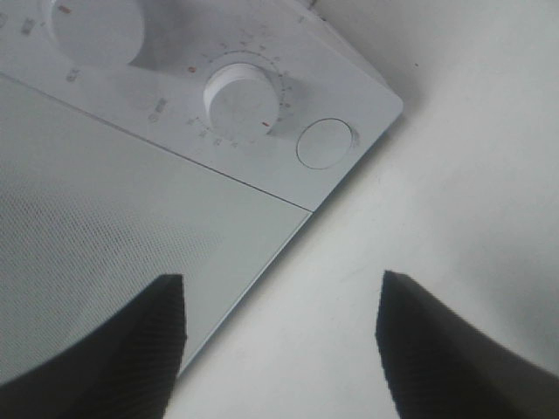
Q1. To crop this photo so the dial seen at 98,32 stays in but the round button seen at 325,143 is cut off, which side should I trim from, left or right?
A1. right

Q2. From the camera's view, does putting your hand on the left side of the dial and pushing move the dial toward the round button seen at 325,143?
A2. yes

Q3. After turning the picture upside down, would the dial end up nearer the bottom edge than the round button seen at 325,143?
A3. yes

